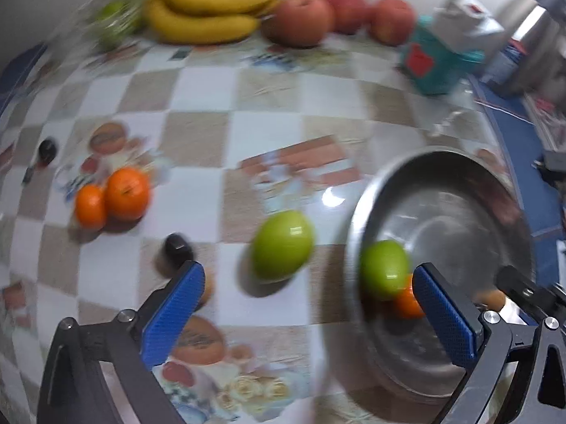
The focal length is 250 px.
Teleop here, how wide is the green fruit @ [282, 245] so I can set the jaws in centimeters?

4.9 cm.

